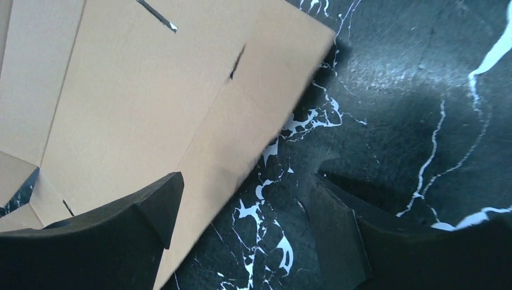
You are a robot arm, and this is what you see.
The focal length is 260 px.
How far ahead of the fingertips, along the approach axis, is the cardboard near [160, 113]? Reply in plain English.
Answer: Along where the gripper points, the separation between its tips and the cardboard near [160, 113] is 80 millimeters.
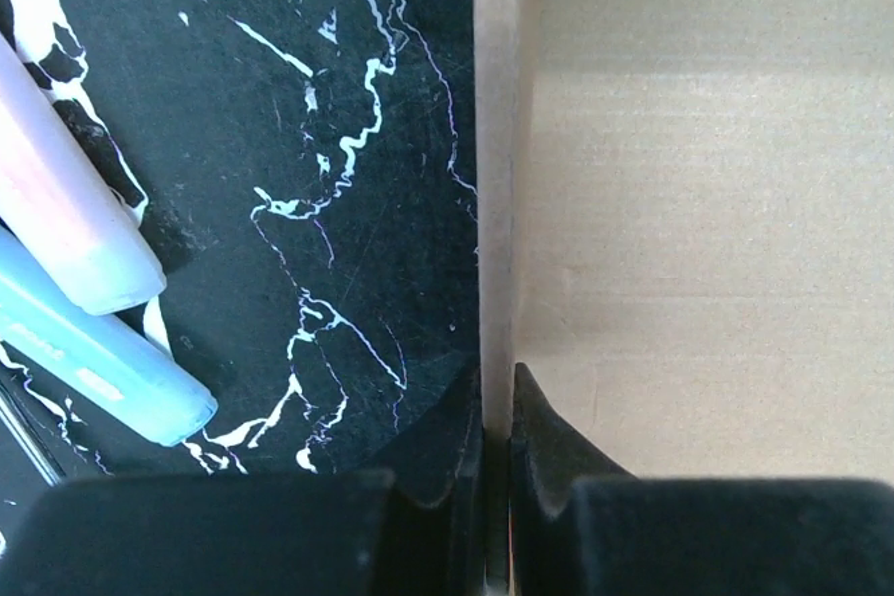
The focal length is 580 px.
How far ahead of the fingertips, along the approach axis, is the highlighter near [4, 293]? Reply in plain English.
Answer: Along where the gripper points, the separation between its tips and the highlighter near [4, 293] is 9 millimeters.
